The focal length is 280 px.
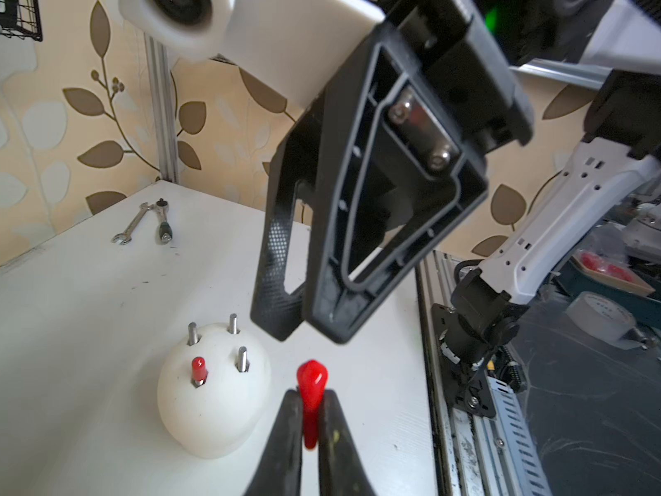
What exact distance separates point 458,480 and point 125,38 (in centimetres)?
92.2

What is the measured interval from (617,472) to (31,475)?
0.69 m

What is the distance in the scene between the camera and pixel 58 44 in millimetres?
435

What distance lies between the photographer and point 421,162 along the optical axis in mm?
109

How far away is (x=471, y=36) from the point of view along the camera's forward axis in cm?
9.4

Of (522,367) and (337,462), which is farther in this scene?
(522,367)

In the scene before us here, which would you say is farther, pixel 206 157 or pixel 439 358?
pixel 206 157

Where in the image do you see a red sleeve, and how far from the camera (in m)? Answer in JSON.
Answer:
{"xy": [312, 377], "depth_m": 0.095}

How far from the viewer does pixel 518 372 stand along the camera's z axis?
491mm

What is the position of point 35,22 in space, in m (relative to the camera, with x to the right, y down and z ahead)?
(-0.321, -0.230, 0.276)

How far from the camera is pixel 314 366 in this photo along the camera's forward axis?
3.91 inches

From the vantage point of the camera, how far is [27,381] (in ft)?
1.00

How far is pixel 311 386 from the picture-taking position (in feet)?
0.31

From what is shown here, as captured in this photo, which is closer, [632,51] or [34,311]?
[632,51]

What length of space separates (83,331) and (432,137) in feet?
1.60

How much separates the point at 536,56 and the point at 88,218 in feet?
2.40

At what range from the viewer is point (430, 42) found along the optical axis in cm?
10.1

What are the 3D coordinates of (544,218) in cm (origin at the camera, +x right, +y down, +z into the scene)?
(27.0, -3.5, 37.2)
